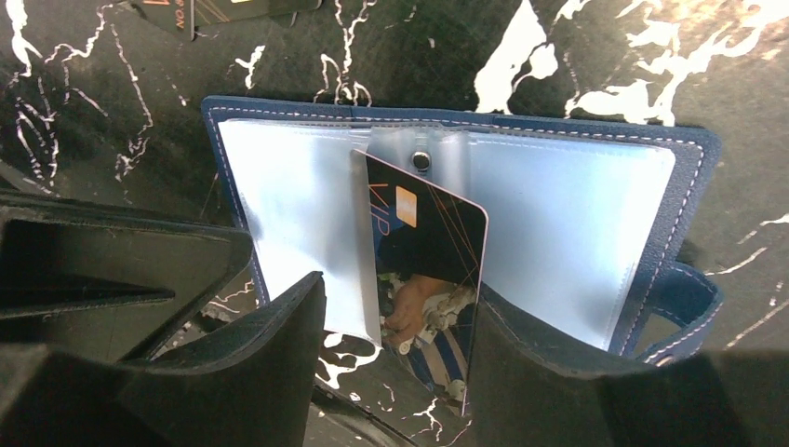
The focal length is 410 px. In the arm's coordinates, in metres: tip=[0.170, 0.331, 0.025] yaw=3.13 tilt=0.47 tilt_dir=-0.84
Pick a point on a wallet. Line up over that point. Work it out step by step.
Wallet: at (584, 186)
Spot straight below the gripper: (390, 279)
Error right in the picture ≈ 0.058 m
Error up in the picture ≈ 0.043 m
Picture right, in the arm's axes = (cos(yaw), sin(yaw)) = (cos(3.13), sin(3.13)) = (-1.000, 0.012)
Picture up, in the arm's axes = (-sin(yaw), cos(yaw)) = (-0.012, -1.000)
Move = error right · picture right + error up · picture up = 0.058 · (-1.000, 0.012) + 0.043 · (-0.012, -1.000) = (-0.059, -0.042) m
New position = tip + move = (0.170, 0.331) + (-0.059, -0.042) = (0.111, 0.289) m
Length of the move = √((-0.059)² + (-0.042)²) = 0.072 m
Lined up before the move (within 0.02 m)? 0.072 ≥ 0.02, so no
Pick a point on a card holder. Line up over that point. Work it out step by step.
Card holder: at (691, 144)
Spot straight below the gripper: (390, 279)
Error right in the picture ≈ 0.081 m
Error up in the picture ≈ 0.057 m
Picture right, in the arm's axes = (cos(yaw), sin(yaw)) = (cos(3.13), sin(3.13)) = (-1.000, 0.012)
Picture up, in the arm's axes = (-sin(yaw), cos(yaw)) = (-0.012, -1.000)
Move = error right · picture right + error up · picture up = 0.081 · (-1.000, 0.012) + 0.057 · (-0.012, -1.000) = (-0.082, -0.056) m
New position = tip + move = (0.170, 0.331) + (-0.082, -0.056) = (0.088, 0.275) m
Length of the move = √((-0.082)² + (-0.056)²) = 0.099 m
Lined up before the move (within 0.02 m)? 0.099 ≥ 0.02, so no
